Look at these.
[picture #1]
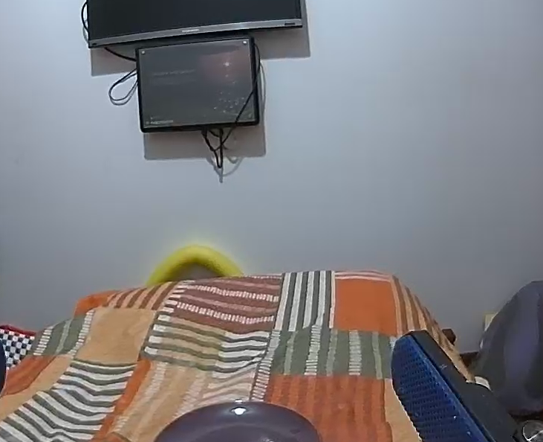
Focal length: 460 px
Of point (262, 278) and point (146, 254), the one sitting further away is point (146, 254).
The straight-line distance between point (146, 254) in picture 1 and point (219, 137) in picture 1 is 0.50 metres.
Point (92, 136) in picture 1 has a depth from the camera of 1.52 metres.
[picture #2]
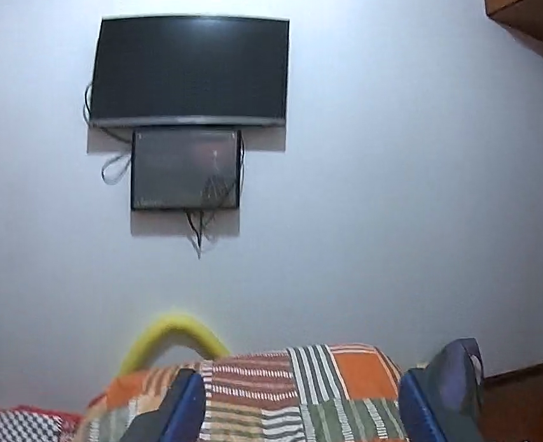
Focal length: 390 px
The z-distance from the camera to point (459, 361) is 1.47 metres.
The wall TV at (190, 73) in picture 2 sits 1.35 metres from the camera.
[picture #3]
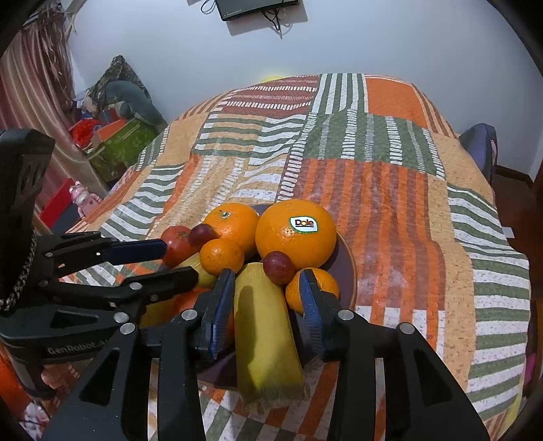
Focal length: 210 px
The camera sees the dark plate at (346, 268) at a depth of 0.16 metres.
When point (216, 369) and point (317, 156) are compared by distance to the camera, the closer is point (216, 369).
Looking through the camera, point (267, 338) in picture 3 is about 0.10 metres away.
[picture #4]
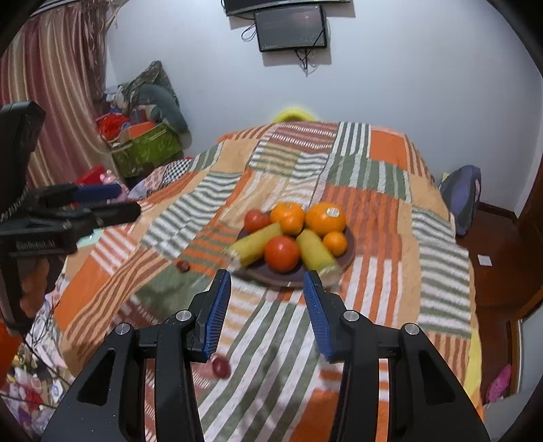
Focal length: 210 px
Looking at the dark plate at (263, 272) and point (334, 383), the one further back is the dark plate at (263, 272).
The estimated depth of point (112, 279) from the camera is 0.33 metres.
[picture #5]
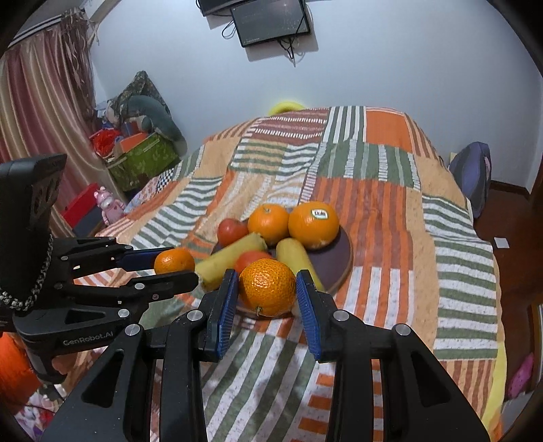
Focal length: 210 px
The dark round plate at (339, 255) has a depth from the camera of 0.25 metres.
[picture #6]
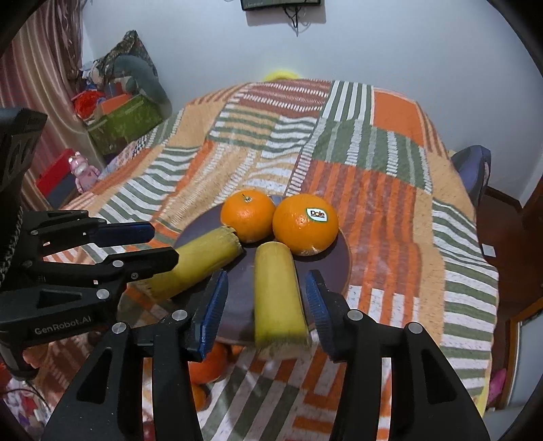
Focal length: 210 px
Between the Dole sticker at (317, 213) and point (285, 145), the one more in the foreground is the Dole sticker at (317, 213).
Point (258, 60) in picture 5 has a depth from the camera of 0.95 metres.
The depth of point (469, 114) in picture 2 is 1.65 metres.
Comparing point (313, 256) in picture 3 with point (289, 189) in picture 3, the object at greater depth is point (289, 189) in picture 3.
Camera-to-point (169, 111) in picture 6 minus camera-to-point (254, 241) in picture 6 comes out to 1.09 metres.
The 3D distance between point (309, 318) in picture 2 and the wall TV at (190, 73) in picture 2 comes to 1.07 metres.
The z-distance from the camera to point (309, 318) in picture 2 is 1.57 metres.
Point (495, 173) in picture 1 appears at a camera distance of 1.53 metres.
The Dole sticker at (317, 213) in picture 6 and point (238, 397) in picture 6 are 0.18 metres apart.
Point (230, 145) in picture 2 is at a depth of 1.39 metres.
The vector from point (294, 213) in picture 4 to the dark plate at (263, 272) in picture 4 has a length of 0.12 metres.
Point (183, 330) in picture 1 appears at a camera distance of 0.75 metres.
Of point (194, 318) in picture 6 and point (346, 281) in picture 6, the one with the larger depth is point (346, 281) in picture 6.
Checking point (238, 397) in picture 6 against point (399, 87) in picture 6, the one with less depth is point (238, 397) in picture 6.
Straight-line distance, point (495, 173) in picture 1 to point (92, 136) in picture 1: 1.46 metres.
